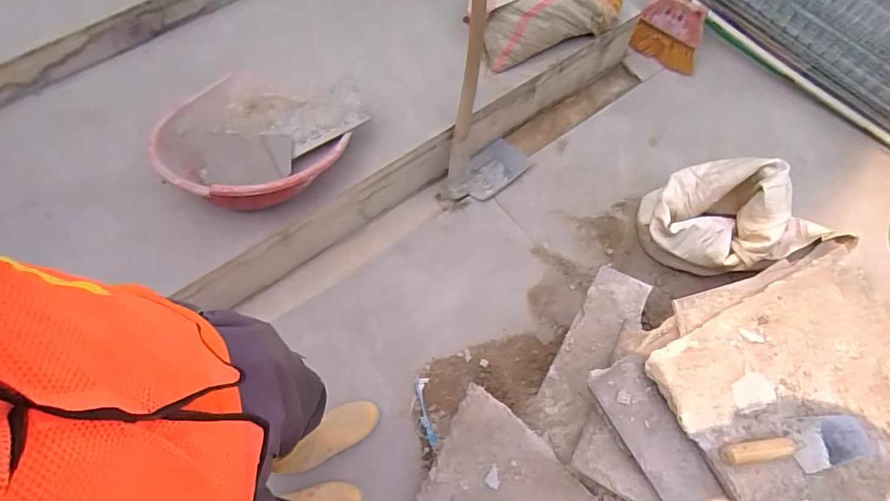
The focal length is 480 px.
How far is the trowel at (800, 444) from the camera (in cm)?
84.6
